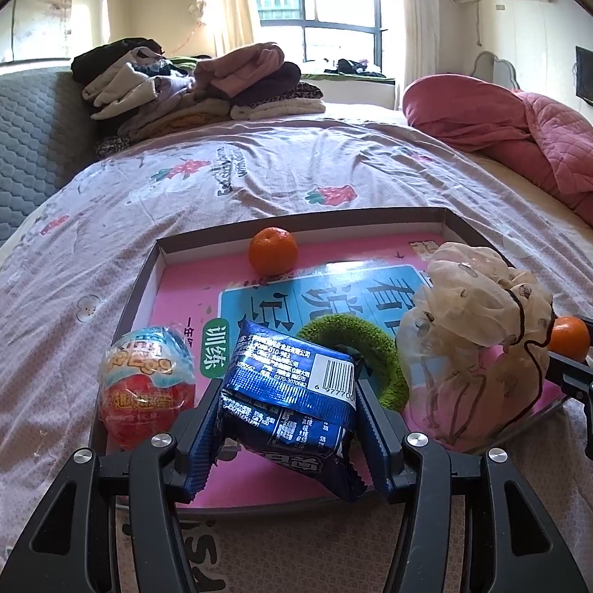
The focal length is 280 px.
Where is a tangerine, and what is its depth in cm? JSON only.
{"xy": [273, 251], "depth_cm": 21.6}
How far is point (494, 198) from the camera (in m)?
0.349
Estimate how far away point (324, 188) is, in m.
0.357
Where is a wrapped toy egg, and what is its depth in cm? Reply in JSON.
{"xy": [146, 383], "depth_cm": 11.1}
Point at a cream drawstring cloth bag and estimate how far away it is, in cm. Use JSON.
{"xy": [474, 327], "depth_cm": 9.6}
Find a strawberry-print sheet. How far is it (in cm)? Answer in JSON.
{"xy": [251, 174], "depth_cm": 39.7}
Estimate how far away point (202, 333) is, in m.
0.194
